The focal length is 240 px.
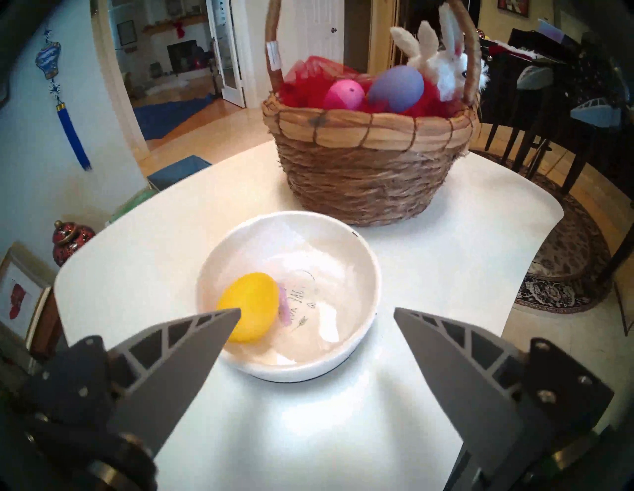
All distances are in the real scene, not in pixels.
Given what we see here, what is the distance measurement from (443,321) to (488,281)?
0.615 feet

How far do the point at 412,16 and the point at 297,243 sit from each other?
15.813 feet

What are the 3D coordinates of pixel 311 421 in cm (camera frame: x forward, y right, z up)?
(15.2, -0.3, -12.0)

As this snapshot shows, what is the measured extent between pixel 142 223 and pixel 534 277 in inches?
64.45

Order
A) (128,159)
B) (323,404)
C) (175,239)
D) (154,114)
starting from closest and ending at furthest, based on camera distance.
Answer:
(323,404)
(175,239)
(128,159)
(154,114)

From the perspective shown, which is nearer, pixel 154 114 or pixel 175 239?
pixel 175 239

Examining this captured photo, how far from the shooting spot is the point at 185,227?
0.29 meters

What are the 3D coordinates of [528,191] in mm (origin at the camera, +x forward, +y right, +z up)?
(332, 335, 83)

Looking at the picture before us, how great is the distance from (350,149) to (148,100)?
531.1 cm

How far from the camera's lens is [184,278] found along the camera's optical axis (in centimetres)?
23.6

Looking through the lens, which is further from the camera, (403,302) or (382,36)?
(382,36)

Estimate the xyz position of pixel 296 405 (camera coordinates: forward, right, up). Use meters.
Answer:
(0.159, -0.014, -0.113)

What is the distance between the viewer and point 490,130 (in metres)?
2.19

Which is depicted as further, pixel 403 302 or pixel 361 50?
pixel 361 50

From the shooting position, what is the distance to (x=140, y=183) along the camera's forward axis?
3.862 ft

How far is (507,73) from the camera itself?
2.379ft

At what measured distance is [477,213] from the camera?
0.30 m

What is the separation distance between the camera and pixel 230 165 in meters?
0.39

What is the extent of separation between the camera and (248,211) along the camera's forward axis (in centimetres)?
30.8

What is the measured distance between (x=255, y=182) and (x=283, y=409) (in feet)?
0.97

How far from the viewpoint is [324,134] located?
0.20m

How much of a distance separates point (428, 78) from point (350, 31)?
448.7 cm

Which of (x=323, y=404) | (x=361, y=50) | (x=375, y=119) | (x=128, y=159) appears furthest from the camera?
(x=361, y=50)
